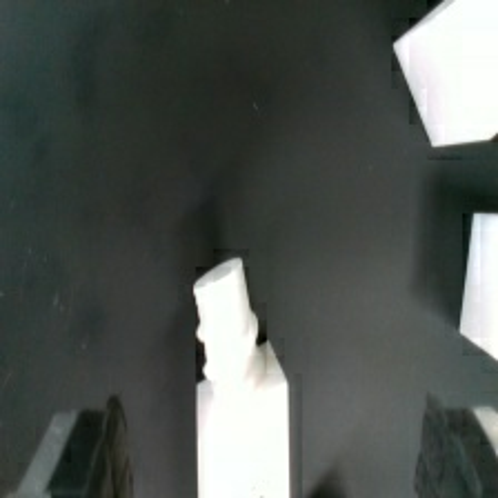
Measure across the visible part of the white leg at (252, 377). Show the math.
Actual span ≈ 3.2 cm
Edges: (206, 379), (286, 377)
Span in pixels = √((286 - 206)² + (379 - 377)²) = 80 px
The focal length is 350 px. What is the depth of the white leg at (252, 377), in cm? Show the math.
Depth = focal length × actual span / span in pixels = 350 × 3.2 / 80 = 14.0 cm
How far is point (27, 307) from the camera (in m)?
0.148
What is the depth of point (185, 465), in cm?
16.3
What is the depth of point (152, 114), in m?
0.152
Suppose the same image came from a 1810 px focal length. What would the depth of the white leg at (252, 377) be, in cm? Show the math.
Depth = focal length × actual span / span in pixels = 1810 × 3.2 / 80 = 72.4 cm
